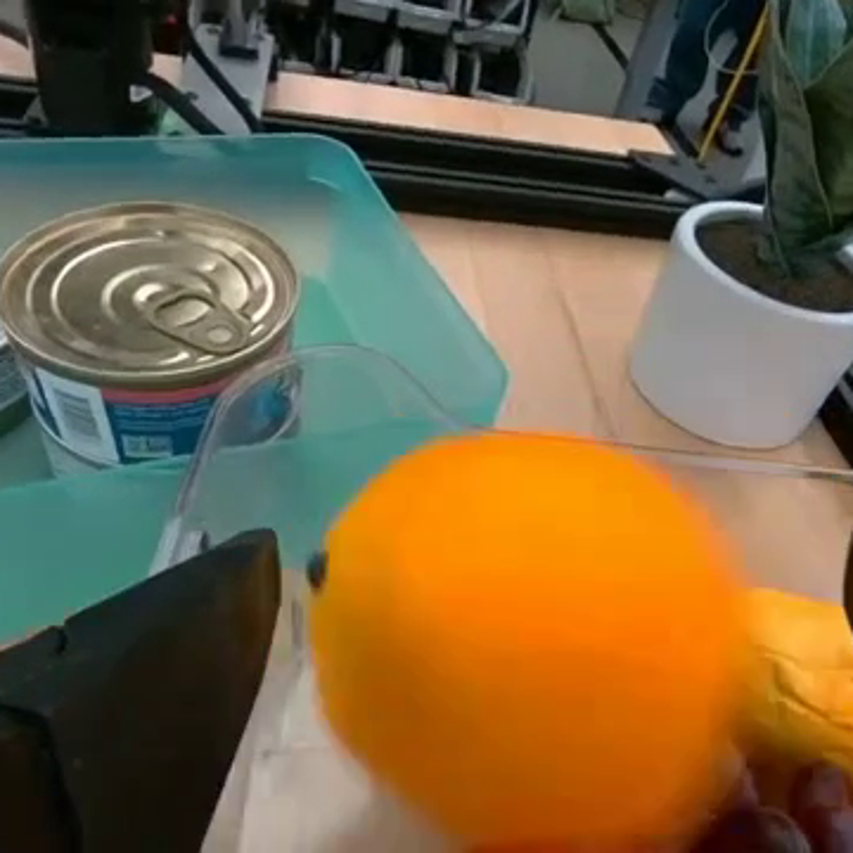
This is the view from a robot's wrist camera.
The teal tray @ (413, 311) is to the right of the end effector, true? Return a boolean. False
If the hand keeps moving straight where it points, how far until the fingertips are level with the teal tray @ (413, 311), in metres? 0.197 metres.
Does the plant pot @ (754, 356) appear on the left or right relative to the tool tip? Right.
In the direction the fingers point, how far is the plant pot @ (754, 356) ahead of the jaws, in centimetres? 20.5 centimetres.
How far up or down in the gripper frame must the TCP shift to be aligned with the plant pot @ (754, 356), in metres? 0.025 metres down.
